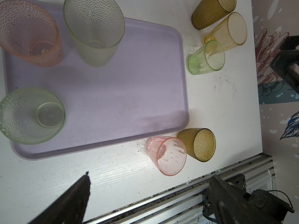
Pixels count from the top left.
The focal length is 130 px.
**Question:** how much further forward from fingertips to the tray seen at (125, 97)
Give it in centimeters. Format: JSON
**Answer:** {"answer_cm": 21.9}

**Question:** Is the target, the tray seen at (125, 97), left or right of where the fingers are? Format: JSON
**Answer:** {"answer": "left"}

